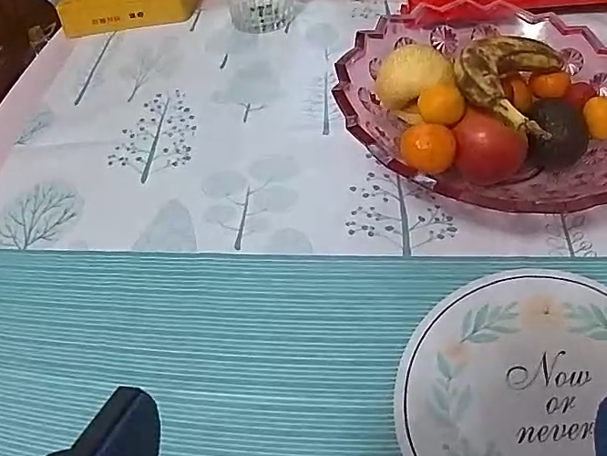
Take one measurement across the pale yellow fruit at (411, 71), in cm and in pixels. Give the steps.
Actual size ~ 6.1 cm
Edges: (376, 90), (443, 55)
Size in the image = sqrt((443 - 376)**2 + (90 - 55)**2) = 76 px
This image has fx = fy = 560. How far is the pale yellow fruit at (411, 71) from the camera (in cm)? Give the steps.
Depth = focal length * actual size / size in the image = 560 * 6.1 / 76 = 44.9 cm
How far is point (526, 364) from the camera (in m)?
0.36
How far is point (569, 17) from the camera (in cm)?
63.4
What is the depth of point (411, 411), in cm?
34.4
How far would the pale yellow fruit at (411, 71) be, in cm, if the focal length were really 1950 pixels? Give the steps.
Depth = focal length * actual size / size in the image = 1950 * 6.1 / 76 = 156.5 cm
